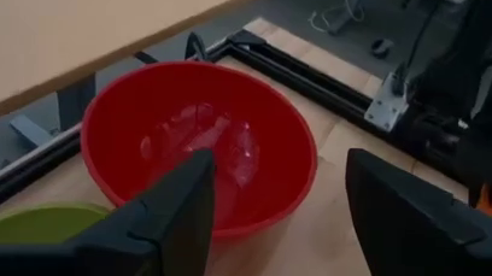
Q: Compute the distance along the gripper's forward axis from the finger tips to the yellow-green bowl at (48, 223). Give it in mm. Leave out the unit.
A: 196
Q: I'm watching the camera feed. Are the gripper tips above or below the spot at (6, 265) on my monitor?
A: above
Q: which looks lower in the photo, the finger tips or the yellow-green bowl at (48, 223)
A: the yellow-green bowl at (48, 223)
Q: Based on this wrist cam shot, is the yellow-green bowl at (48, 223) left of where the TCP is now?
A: yes
